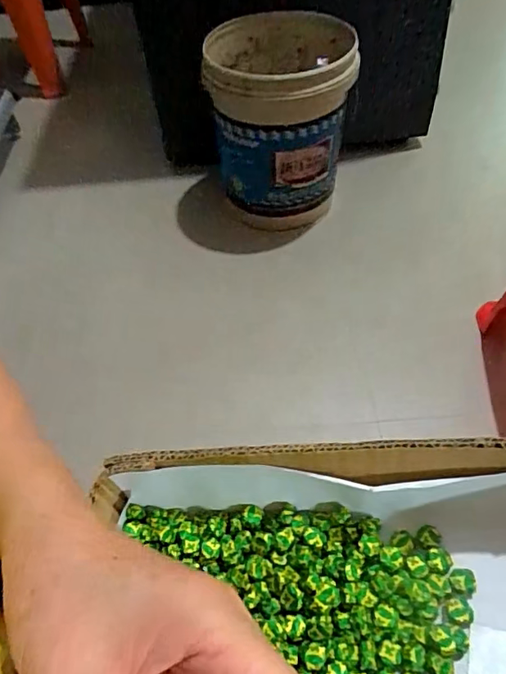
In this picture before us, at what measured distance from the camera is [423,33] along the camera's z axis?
3.084 ft

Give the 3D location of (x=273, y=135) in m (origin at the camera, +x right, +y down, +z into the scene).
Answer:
(0.035, -0.353, 0.881)

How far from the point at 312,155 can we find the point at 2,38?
4.754 feet

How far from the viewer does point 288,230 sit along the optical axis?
1057 millimetres

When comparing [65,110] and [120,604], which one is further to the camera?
[65,110]

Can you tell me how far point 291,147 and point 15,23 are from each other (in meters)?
1.225

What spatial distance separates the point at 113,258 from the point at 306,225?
0.429m

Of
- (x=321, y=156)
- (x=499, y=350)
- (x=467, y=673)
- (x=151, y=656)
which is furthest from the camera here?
(x=321, y=156)

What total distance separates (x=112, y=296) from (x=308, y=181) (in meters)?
0.466

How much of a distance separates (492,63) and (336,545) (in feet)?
4.063

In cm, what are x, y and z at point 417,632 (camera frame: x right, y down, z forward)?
(8.2, 14.7, 24.1)

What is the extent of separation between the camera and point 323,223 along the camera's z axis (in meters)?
1.042

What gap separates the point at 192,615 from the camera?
0.482 feet

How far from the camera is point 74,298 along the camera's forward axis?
1037mm

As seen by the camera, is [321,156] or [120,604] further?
[321,156]

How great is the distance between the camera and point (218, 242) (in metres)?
1.109

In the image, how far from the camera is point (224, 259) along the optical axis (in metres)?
1.028

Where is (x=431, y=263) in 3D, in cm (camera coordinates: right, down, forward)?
(33.6, -13.8, 94.0)

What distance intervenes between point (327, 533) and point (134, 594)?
0.505 feet

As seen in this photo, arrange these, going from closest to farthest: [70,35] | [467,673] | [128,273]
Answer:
1. [467,673]
2. [128,273]
3. [70,35]

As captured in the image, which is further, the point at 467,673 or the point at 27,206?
the point at 27,206

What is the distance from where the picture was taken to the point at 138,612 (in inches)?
5.83

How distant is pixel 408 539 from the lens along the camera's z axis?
0.891ft
